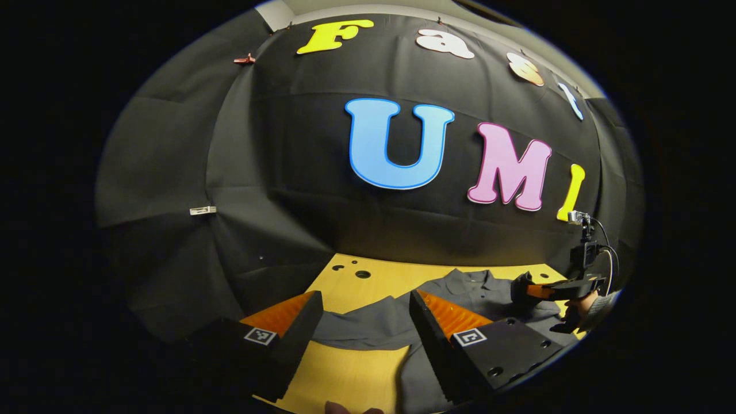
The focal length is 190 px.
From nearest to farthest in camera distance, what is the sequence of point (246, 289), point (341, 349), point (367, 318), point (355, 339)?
point (341, 349) < point (355, 339) < point (367, 318) < point (246, 289)

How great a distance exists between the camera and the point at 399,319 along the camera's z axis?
15.11 inches

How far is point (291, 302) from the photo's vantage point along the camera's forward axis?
11.4cm

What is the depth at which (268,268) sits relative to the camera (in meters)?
0.615

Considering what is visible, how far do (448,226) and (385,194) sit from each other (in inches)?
10.26

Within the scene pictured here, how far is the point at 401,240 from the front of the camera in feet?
2.165

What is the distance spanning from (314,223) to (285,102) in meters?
0.521

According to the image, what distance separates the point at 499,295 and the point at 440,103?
0.748 m

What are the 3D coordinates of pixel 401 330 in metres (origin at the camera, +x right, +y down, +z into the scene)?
(0.082, 0.317, 0.343)

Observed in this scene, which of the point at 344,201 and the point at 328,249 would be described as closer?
the point at 344,201

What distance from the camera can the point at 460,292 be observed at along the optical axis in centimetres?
50.0

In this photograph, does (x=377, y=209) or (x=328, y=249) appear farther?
(x=328, y=249)

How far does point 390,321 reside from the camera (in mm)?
373

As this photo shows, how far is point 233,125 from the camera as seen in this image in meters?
0.452

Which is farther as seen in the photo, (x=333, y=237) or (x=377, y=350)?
(x=333, y=237)

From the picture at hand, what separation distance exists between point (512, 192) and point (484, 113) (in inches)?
12.78

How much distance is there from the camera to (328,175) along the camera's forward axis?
0.573 meters

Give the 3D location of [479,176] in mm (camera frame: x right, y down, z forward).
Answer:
(370, -129, 512)

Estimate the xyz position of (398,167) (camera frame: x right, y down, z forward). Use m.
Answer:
(0.094, -0.150, 0.534)

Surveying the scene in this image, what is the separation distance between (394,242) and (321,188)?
342mm

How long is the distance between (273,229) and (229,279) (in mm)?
286

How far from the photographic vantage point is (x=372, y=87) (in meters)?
0.455

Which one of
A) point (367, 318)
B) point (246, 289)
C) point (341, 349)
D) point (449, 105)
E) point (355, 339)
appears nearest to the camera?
point (341, 349)
